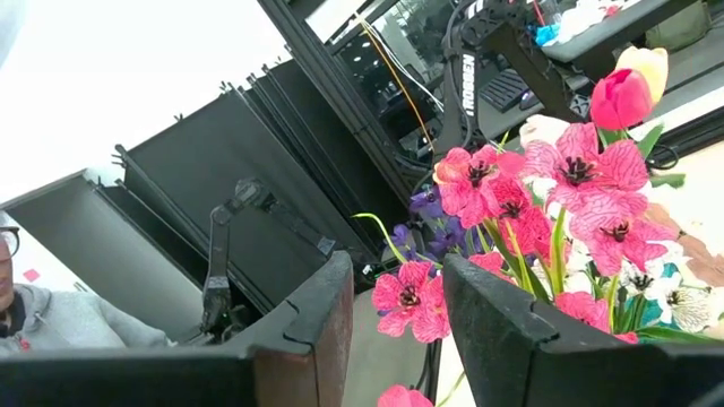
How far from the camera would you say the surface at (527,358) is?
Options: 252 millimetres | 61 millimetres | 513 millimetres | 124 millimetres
61 millimetres

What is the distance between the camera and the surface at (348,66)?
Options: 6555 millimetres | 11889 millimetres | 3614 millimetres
3614 millimetres

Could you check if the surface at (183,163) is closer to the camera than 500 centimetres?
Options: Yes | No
Yes

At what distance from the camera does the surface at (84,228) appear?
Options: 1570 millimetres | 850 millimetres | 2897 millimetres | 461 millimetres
2897 millimetres

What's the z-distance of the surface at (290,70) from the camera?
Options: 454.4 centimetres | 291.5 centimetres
291.5 centimetres

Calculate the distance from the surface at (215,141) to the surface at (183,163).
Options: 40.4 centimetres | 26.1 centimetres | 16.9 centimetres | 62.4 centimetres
26.1 centimetres

